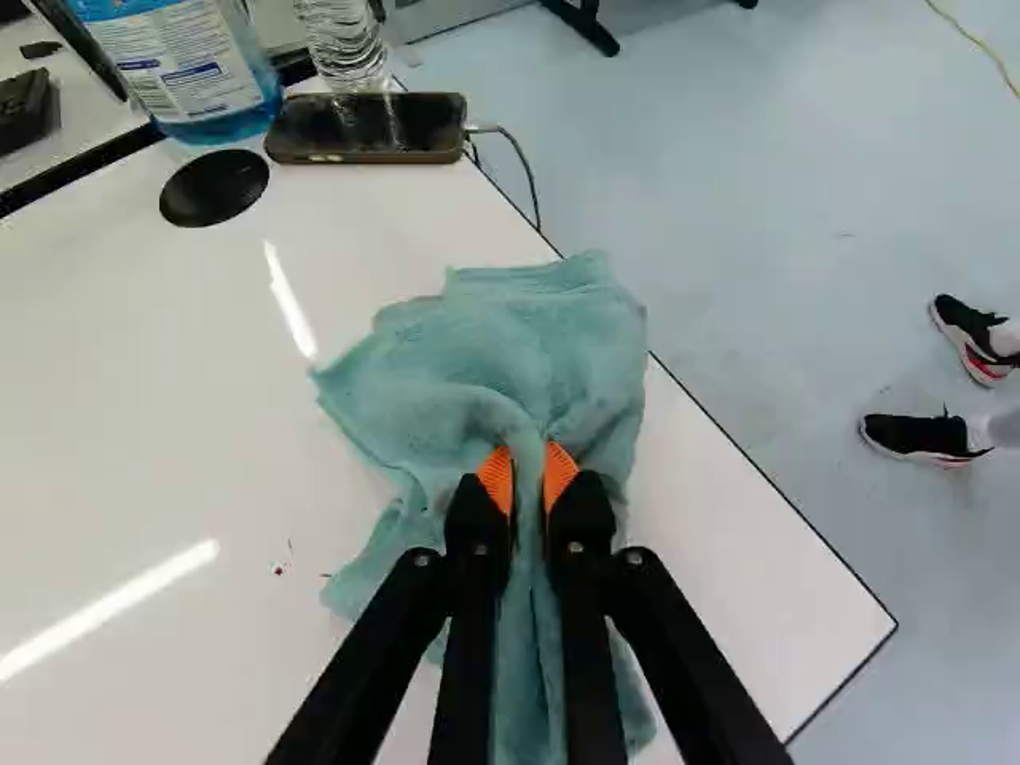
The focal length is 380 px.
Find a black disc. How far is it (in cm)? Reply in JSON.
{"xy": [214, 187], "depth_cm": 30.5}
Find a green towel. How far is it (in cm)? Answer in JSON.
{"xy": [550, 343], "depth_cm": 17.5}
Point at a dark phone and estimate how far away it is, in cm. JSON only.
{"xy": [367, 128], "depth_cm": 31.7}
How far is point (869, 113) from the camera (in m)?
1.575
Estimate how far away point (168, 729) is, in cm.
16.8
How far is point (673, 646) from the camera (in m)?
0.096
